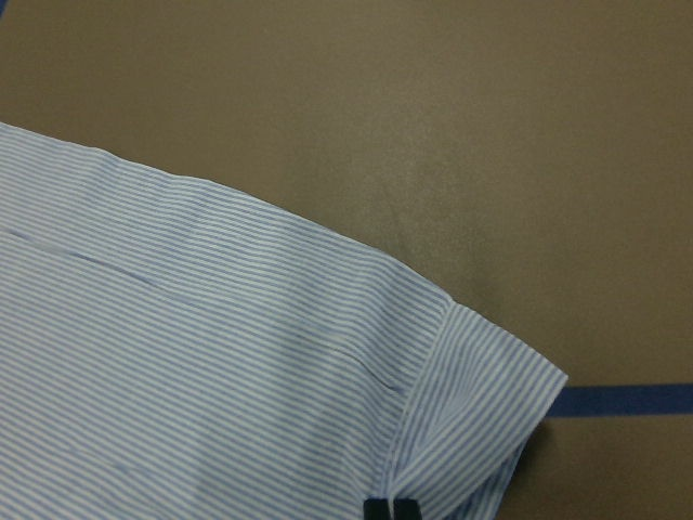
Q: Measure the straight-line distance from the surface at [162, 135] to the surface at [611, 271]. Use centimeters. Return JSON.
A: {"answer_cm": 20.7}
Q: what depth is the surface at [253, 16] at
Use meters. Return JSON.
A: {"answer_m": 0.272}
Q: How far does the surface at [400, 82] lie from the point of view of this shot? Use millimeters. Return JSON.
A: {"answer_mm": 240}
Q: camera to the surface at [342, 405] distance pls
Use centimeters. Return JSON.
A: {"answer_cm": 17.6}
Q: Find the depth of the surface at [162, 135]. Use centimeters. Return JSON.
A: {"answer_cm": 24.3}
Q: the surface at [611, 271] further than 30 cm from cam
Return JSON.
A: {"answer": false}
